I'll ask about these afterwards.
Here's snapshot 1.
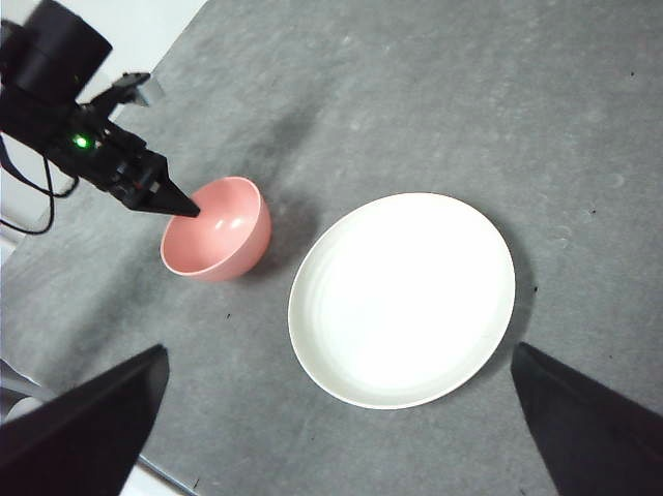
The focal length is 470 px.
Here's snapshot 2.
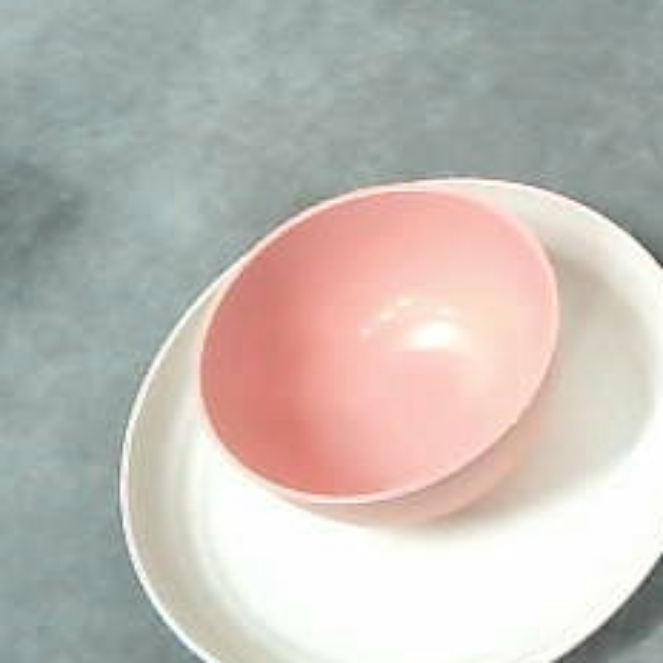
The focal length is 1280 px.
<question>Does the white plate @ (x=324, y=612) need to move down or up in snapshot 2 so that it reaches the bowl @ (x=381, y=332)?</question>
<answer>up</answer>
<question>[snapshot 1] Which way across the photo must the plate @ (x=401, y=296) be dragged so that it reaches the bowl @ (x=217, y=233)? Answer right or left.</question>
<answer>left</answer>
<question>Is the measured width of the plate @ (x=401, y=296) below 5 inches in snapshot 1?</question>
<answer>no</answer>
